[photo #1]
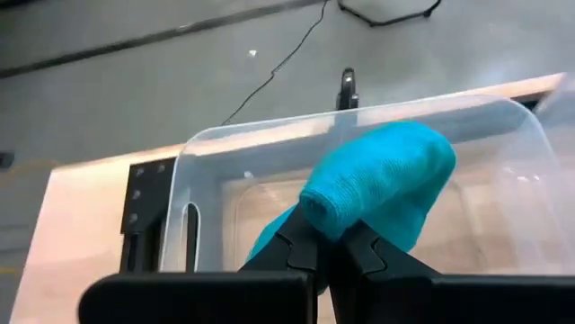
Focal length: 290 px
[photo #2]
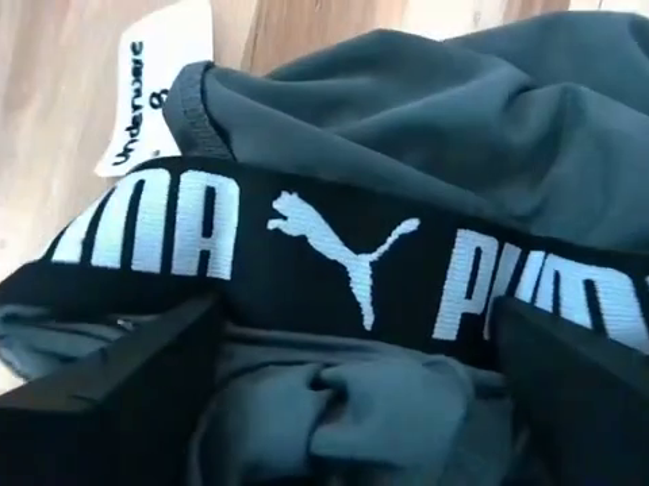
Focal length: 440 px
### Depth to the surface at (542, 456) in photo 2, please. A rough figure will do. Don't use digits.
nine centimetres

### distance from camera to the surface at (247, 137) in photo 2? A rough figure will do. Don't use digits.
eleven centimetres

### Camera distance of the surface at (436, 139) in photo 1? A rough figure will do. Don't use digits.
ten centimetres

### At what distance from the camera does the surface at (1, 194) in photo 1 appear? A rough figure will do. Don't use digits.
one hundred thirty-six centimetres

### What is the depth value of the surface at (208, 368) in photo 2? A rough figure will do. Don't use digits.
ten centimetres

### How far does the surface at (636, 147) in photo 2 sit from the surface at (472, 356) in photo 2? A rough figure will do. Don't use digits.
seven centimetres

